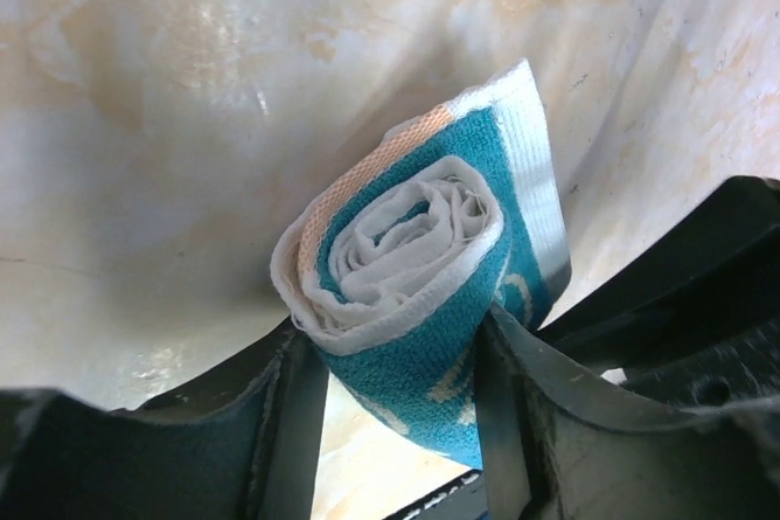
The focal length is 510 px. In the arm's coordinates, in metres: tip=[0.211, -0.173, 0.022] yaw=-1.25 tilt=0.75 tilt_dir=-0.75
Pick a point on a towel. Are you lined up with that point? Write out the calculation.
Towel: at (429, 236)
Going straight down, the gripper lands at: (364, 278)
Offset right in the image ≈ -0.005 m (measured parallel to the ground, though from here the point appears right of the landing spot)
Offset up in the image ≈ 0.034 m
Image right, in the arm's axes = (cos(yaw), sin(yaw)) = (cos(-1.25), sin(-1.25)) = (0.315, -0.949)
Image up, in the arm's axes = (-sin(yaw), cos(yaw)) = (0.949, 0.315)
Move = offset right · image right + offset up · image up = -0.005 · (0.315, -0.949) + 0.034 · (0.949, 0.315) = (0.031, 0.015) m
Goal = tip + move = (0.211, -0.173) + (0.031, 0.015) = (0.242, -0.158) m
Length of the move = √(0.031² + 0.015²) = 0.034 m
Lined up (within 0.02 m)? 0.034 ≥ 0.02, so no
